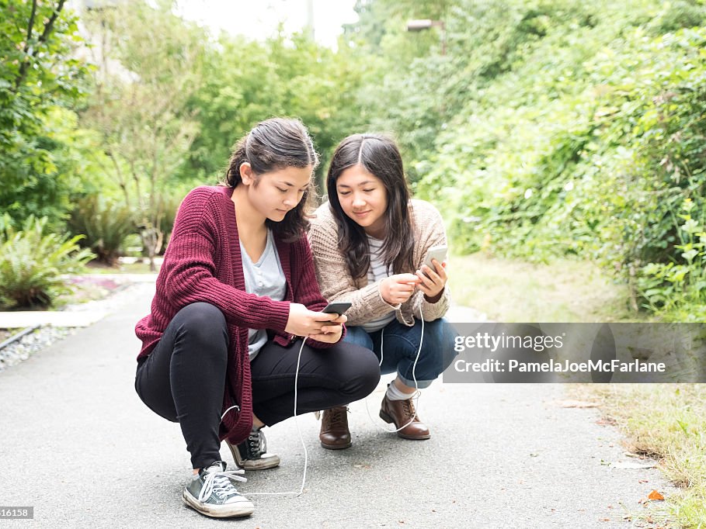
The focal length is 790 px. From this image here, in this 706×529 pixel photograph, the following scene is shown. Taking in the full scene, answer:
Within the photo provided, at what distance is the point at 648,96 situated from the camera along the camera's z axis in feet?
19.0

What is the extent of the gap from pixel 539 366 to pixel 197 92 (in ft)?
72.6

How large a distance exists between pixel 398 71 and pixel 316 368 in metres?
24.2

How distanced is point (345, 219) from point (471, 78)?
16157 mm

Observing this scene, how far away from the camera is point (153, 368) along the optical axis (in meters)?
2.88

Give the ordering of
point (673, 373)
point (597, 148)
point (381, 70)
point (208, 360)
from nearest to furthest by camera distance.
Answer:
point (208, 360) < point (673, 373) < point (597, 148) < point (381, 70)

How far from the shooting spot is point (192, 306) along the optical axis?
2.77 metres

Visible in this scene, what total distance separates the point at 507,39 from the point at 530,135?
7.10 metres

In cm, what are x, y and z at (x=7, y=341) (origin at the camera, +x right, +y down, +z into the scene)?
(-268, 60, 620)

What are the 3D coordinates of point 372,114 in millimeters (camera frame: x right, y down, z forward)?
(614, -4745, 25040)

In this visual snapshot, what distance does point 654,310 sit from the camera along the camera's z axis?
5469mm

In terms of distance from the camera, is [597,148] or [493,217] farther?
[493,217]

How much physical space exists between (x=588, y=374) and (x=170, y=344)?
2870 mm

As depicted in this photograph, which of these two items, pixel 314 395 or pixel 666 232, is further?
pixel 666 232

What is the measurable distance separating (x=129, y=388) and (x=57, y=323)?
106 inches

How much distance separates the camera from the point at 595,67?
11044mm

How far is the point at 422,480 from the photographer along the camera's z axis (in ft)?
10.2

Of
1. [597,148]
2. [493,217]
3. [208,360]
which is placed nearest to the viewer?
[208,360]

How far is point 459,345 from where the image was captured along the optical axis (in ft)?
12.7

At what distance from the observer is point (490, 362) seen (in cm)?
553

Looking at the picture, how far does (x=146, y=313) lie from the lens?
821cm

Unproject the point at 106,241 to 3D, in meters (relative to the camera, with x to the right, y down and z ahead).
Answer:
(-4.18, -0.39, 13.50)
